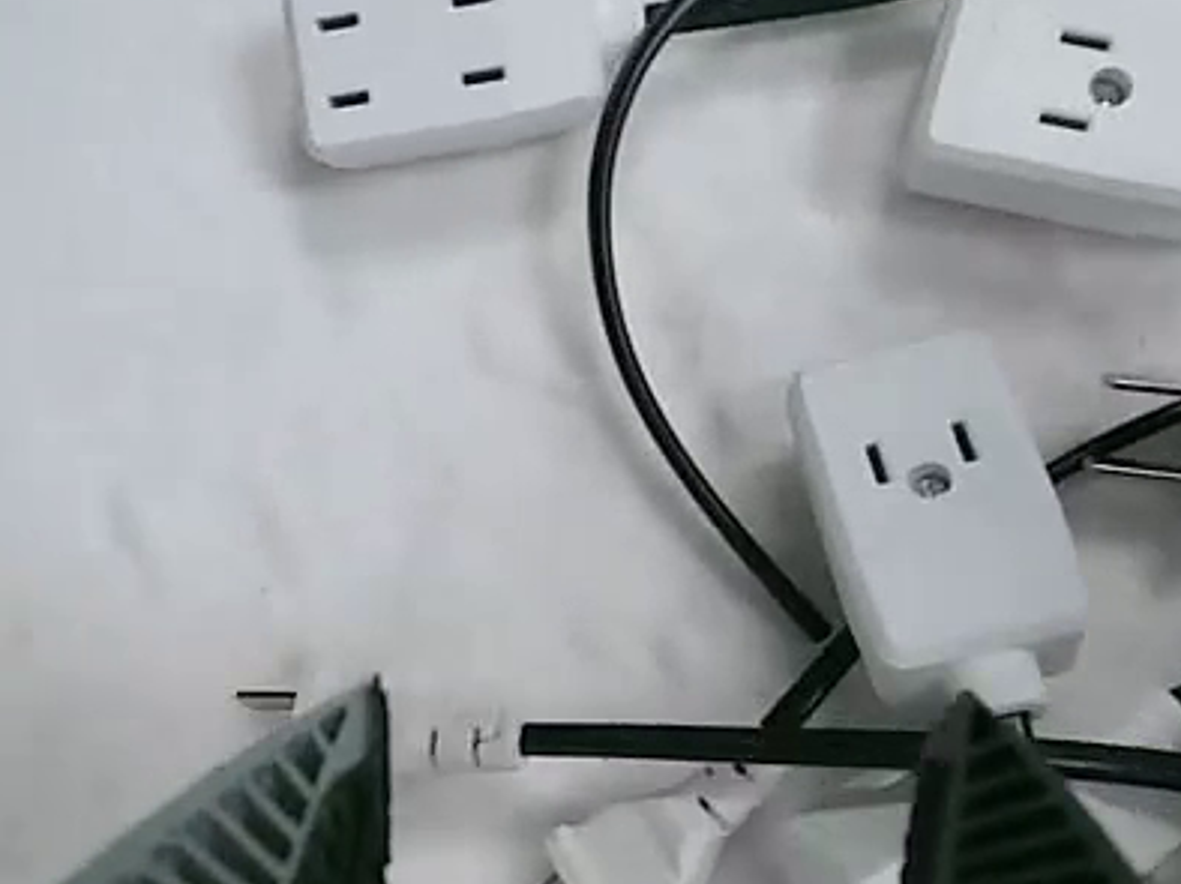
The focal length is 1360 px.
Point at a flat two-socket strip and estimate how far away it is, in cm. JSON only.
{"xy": [436, 61], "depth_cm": 20.1}
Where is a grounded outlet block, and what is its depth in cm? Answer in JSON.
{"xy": [933, 501], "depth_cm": 17.7}
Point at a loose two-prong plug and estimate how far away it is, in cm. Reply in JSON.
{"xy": [630, 876], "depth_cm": 19.0}
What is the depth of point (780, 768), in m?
0.192
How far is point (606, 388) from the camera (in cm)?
20.1
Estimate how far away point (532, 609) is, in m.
0.203
